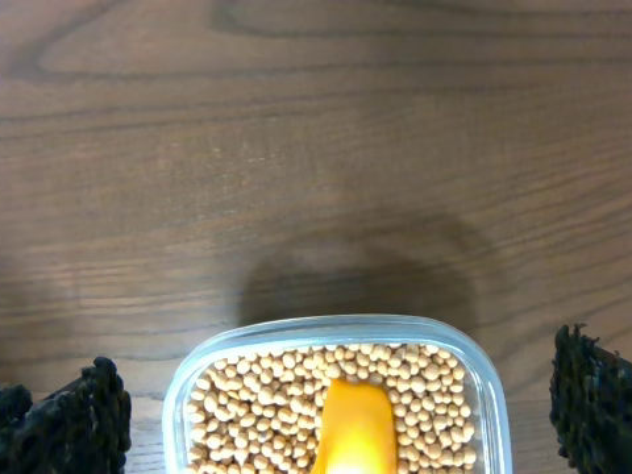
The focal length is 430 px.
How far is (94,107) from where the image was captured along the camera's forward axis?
0.275 m

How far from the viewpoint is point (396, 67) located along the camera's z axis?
10.20 inches

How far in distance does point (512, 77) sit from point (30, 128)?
0.307 meters

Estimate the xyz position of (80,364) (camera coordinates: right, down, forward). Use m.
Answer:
(-0.154, 0.084, 0.282)

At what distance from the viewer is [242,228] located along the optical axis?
27.1 centimetres

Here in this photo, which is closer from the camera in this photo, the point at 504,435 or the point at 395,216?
the point at 504,435

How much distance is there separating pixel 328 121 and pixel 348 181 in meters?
0.039

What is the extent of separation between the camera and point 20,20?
0.277 metres

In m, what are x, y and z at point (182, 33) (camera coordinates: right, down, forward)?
(-0.084, -0.128, 0.269)

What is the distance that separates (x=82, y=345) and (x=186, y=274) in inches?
3.35

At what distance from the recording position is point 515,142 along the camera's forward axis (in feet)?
0.839

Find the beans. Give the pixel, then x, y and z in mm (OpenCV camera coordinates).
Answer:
(256, 396), at (-30, 80, 215)

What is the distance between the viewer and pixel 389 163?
26.2 centimetres

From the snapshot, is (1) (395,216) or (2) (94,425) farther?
(1) (395,216)

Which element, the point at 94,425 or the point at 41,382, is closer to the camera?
the point at 94,425

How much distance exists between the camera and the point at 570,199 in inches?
10.02

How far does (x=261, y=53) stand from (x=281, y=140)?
5.5 cm

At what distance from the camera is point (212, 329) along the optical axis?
10.82 inches
